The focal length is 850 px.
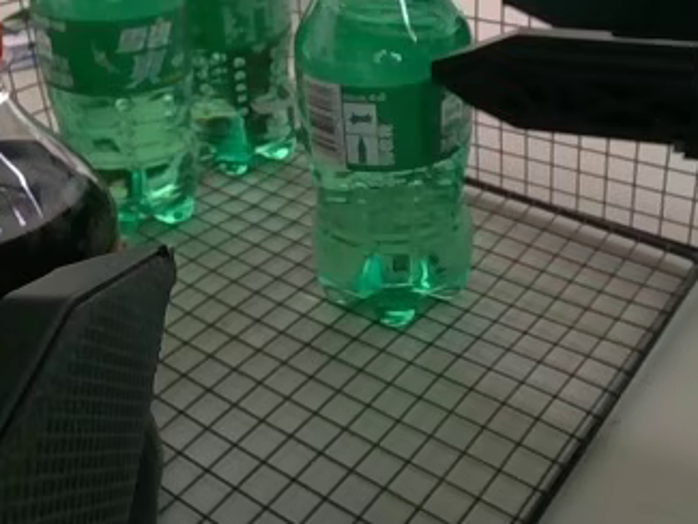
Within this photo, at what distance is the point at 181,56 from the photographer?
1.109 ft

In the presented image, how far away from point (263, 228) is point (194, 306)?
59 mm

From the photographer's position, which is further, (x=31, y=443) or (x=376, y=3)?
(x=376, y=3)

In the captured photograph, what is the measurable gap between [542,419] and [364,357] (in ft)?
0.22

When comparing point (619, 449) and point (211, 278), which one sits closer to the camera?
point (619, 449)

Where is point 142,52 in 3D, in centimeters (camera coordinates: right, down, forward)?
(-7.8, -8.0, 32.0)

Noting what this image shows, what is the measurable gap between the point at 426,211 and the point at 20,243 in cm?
15.6

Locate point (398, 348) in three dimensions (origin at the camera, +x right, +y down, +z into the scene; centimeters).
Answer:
(1.8, 3.1, 31.3)

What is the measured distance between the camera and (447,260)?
32.1 cm

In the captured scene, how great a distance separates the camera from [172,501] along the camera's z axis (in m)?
0.26

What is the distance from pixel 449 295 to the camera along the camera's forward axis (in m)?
0.33

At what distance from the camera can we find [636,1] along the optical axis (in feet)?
0.90

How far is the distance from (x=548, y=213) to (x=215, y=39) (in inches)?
6.66

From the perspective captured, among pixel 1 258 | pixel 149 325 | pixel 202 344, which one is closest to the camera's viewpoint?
pixel 149 325

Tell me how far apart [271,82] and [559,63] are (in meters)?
0.21

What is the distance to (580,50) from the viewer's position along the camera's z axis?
21.8cm

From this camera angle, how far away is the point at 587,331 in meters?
0.32

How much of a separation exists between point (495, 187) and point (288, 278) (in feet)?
0.37

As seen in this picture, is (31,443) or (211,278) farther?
(211,278)

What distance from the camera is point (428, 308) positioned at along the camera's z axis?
0.33 m

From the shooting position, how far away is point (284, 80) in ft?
1.35

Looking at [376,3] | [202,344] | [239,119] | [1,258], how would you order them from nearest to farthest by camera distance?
[1,258], [376,3], [202,344], [239,119]

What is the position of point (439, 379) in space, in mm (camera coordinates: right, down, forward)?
(32, 40, 299)
